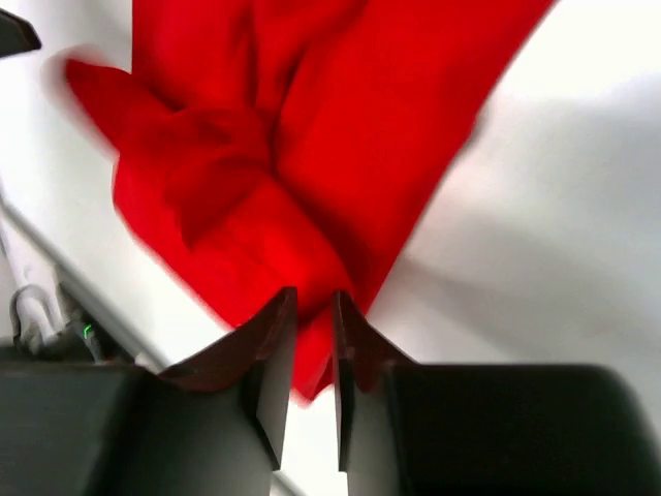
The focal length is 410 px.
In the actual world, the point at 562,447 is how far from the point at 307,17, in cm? The distance is about 18.9 centimeters.
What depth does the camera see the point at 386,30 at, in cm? 15.8 centimeters.
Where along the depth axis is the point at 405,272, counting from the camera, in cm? Estimated at 20.0 centimeters.
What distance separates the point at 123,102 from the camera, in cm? Roughly 22.9 centimeters from the viewpoint.
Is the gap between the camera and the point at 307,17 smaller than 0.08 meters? No
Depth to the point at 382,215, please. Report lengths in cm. 19.3 centimeters from the camera.
